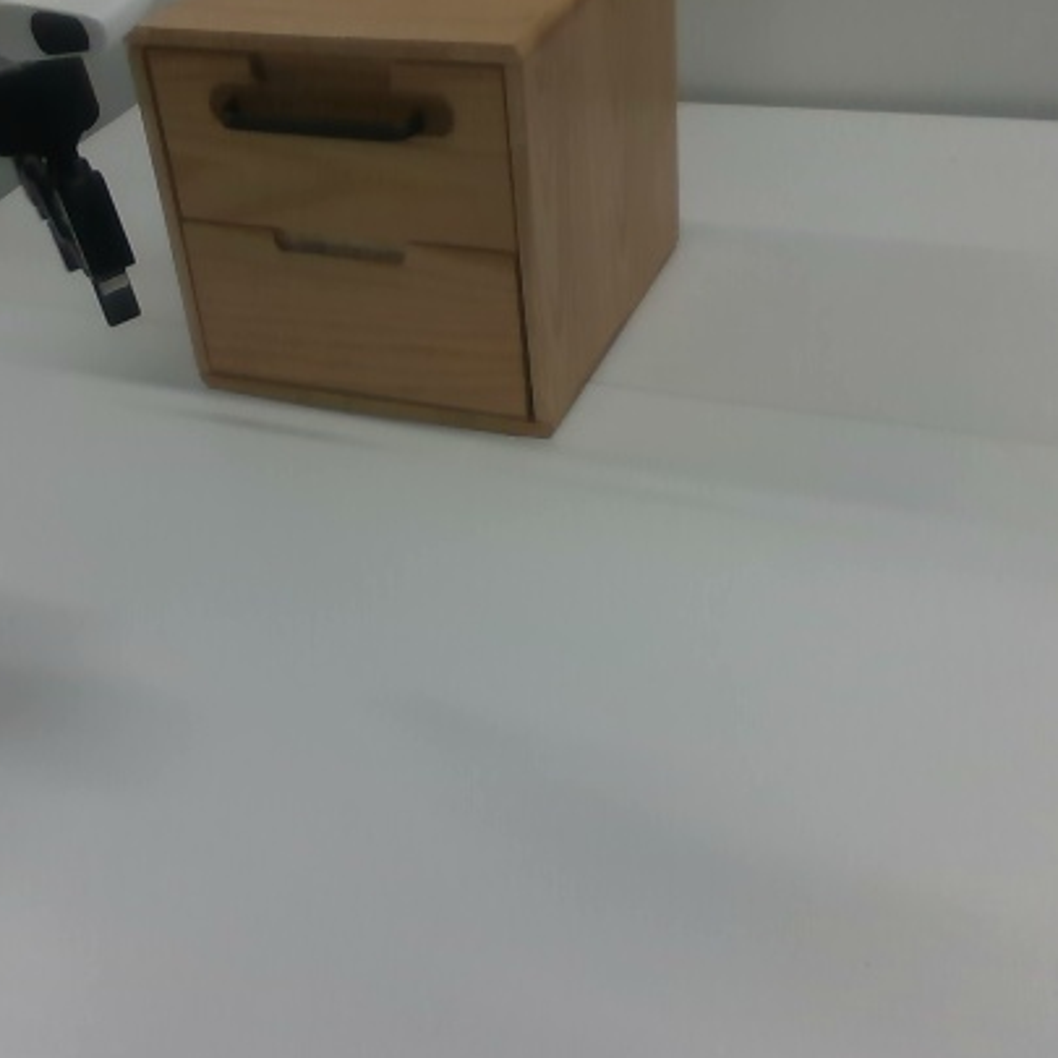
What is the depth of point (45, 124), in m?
0.904
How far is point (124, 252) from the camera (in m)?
0.922
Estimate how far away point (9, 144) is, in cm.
91.0
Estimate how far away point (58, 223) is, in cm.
93.8
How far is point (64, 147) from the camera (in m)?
0.915
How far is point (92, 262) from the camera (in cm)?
91.6
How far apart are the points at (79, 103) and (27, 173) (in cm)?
6.9
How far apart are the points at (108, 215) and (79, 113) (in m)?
0.063
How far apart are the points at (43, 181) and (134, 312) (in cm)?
9.4
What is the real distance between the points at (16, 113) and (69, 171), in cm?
4.6
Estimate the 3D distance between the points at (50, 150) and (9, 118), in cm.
2.9
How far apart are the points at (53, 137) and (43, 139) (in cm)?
0.6
